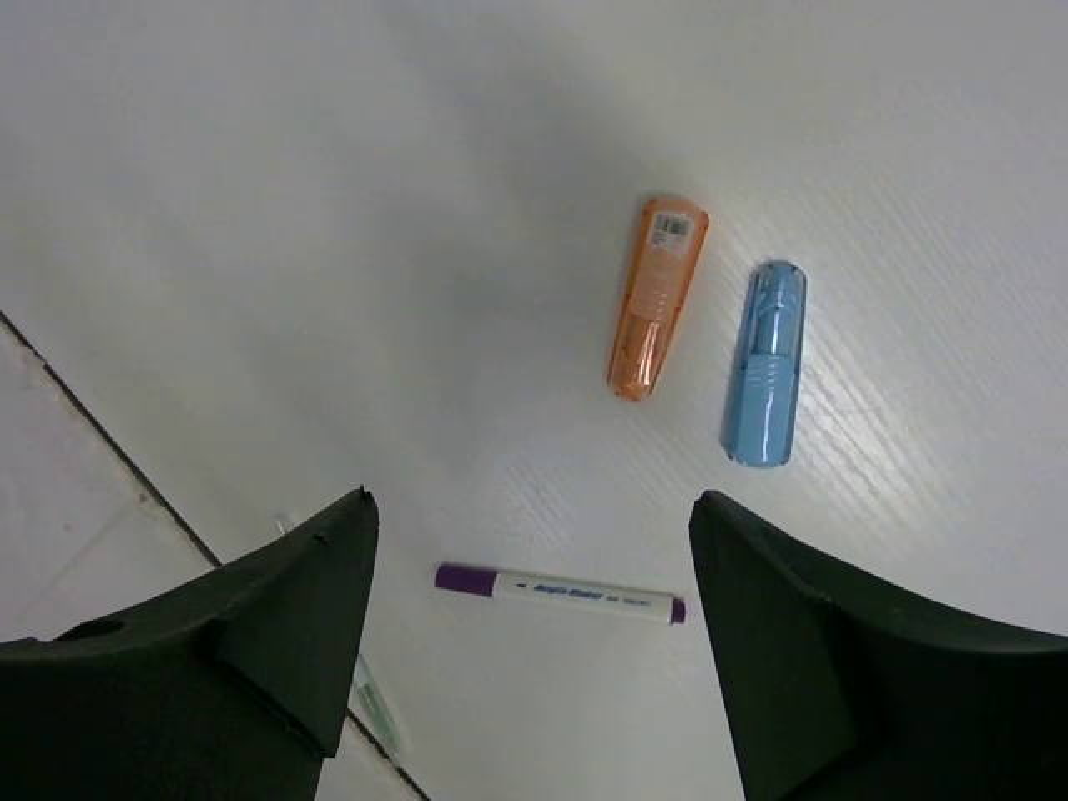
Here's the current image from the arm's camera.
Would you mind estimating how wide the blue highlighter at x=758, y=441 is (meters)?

0.026 m.

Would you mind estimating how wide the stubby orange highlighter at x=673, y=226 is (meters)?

0.024 m.

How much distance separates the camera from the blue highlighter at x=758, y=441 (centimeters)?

27.5 cm.

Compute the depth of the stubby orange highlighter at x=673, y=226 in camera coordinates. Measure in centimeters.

26.2 cm.

